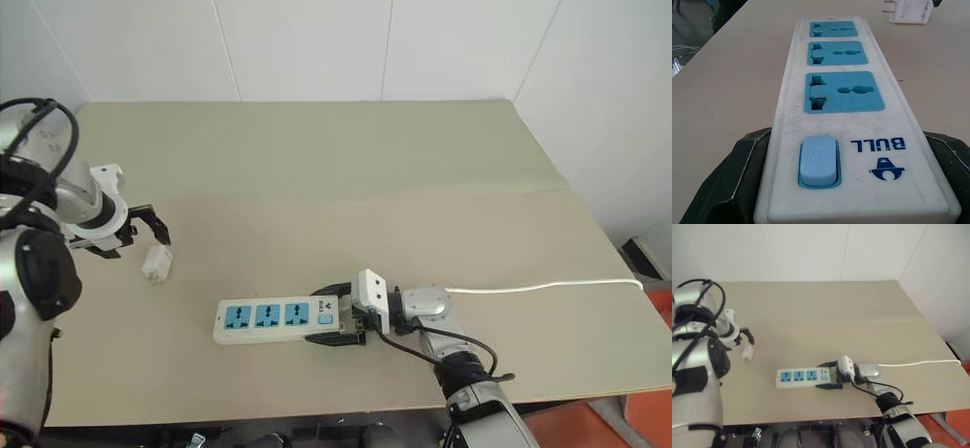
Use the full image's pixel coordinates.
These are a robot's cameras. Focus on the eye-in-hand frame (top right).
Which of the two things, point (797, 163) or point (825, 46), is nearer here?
point (797, 163)

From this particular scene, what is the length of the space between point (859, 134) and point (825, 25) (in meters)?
0.116

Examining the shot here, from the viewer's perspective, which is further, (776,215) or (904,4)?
(904,4)

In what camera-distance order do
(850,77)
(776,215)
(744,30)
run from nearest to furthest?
(776,215) < (850,77) < (744,30)

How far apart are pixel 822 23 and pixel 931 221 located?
154 millimetres

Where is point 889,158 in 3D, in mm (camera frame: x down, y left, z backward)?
(14, -21, -71)

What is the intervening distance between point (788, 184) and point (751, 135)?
0.085 ft

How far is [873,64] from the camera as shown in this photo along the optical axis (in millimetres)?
122

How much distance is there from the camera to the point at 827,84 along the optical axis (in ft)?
0.352

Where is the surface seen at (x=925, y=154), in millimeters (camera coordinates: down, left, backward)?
(13, -32, -71)

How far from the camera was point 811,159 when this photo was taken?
0.067 meters

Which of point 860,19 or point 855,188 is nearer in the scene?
point 855,188

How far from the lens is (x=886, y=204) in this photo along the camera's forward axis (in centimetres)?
6.1

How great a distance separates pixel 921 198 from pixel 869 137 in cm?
2.4

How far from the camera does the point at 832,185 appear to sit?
0.214ft

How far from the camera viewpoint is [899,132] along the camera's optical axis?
0.079 m

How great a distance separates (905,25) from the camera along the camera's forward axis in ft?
1.036

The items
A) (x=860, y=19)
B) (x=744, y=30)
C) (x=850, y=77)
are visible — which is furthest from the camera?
(x=744, y=30)

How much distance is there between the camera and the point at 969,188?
6.0cm

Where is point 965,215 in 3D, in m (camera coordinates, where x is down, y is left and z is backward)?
(0.027, -0.038, -0.060)

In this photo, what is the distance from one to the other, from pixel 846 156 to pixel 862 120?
0.057 feet

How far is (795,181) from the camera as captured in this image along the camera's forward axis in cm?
6.6

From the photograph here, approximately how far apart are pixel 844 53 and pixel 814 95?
47mm
